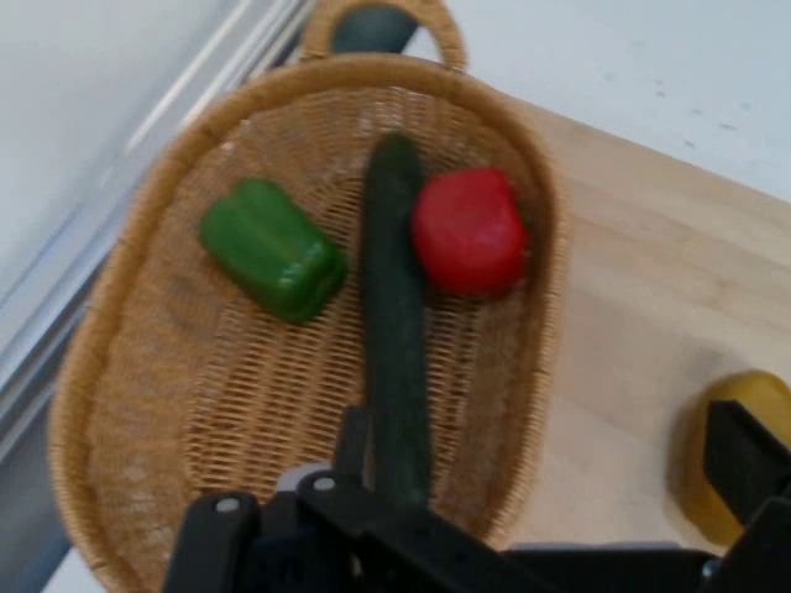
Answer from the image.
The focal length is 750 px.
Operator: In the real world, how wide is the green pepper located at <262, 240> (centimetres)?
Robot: I'd put it at 5.8 cm.
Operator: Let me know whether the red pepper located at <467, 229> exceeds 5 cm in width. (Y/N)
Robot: Y
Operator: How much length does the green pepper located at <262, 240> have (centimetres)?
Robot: Somewhere around 8.9 cm.
